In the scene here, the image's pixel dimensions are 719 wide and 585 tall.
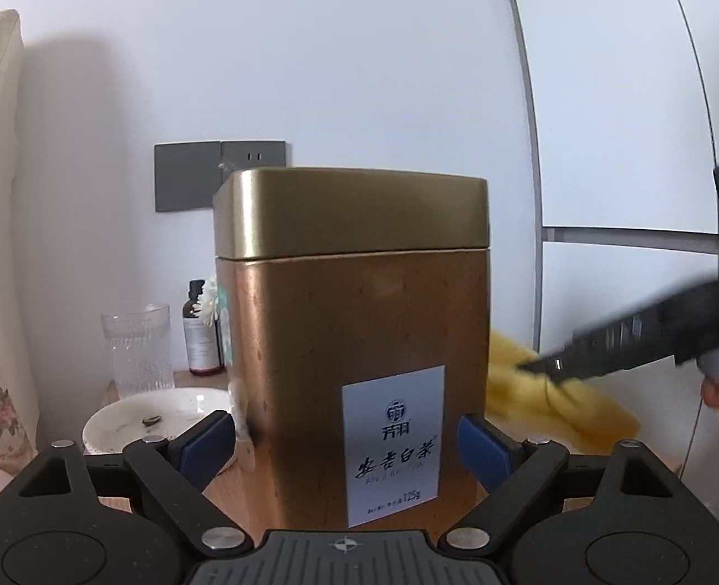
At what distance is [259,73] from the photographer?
702 millimetres

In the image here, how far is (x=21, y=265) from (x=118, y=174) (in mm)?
241

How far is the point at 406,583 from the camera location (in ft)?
0.157

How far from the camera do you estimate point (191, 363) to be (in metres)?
0.657

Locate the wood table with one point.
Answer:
[510,418]

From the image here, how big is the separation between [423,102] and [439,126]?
0.064 m

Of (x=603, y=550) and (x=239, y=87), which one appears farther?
(x=239, y=87)

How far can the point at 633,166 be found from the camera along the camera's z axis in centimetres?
54.4

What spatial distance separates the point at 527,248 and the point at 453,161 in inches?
10.00

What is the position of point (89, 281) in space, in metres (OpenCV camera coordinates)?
(-0.470, -0.025, 0.620)

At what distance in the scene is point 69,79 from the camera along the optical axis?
1.830 ft

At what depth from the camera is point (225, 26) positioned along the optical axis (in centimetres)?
66.3

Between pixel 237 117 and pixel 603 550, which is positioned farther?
pixel 237 117

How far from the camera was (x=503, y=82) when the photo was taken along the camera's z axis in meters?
0.827

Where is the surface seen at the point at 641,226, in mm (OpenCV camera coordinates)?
(443, -110, 544)

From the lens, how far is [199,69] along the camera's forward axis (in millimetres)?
659

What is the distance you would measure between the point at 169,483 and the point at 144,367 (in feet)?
1.897

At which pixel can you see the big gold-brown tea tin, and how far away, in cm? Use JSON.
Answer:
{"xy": [352, 346], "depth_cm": 12.3}

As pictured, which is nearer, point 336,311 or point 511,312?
point 336,311
